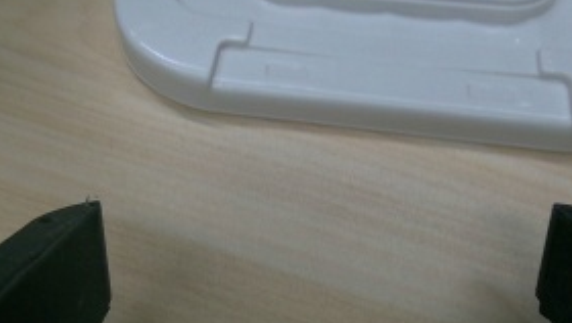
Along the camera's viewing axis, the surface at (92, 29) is 15 cm out.
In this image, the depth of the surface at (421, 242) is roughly 11 cm.
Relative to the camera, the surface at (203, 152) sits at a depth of 12 cm.
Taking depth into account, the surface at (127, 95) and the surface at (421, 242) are 9 cm apart.
